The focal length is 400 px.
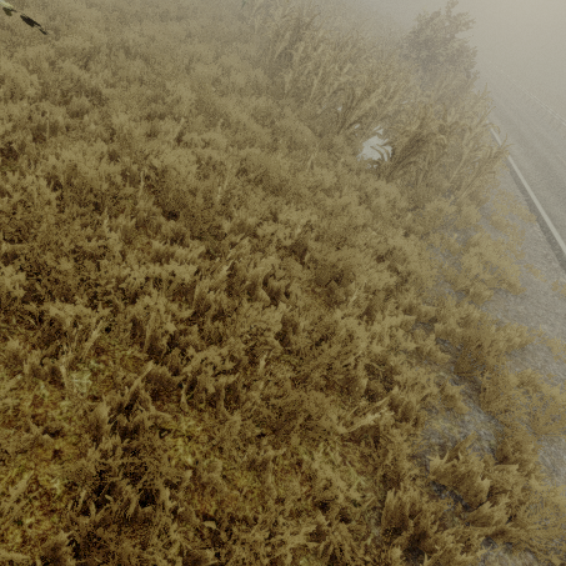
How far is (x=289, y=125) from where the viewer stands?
7815mm

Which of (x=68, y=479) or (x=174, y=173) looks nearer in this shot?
(x=68, y=479)

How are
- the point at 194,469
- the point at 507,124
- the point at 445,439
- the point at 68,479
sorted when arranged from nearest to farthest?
the point at 68,479
the point at 194,469
the point at 445,439
the point at 507,124

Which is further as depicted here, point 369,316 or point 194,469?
point 369,316

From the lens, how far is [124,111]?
18.9 ft

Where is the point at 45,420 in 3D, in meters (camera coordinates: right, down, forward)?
(-1.76, 1.01, 2.91)

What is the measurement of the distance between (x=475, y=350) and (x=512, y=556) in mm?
1907

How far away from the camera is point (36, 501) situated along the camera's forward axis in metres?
2.59

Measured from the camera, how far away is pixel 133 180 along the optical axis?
16.9 ft

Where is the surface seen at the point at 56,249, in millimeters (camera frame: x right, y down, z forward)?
(-2058, -312, 3456)

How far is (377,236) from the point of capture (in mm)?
6496

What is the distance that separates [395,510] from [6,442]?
2.96m

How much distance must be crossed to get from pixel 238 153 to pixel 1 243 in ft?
13.2

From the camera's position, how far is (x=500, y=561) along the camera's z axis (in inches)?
143

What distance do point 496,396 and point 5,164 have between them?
20.5 feet

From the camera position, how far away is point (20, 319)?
3319mm

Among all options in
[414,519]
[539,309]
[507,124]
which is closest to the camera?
[414,519]

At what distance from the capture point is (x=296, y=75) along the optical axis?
9.17 metres

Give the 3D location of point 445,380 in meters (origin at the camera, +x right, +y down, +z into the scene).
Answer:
(1.82, 1.08, 4.82)

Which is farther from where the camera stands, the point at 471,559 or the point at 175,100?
the point at 175,100

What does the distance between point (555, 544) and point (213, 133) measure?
633 centimetres

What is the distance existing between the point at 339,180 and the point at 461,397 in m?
4.32

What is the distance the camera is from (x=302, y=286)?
192 inches
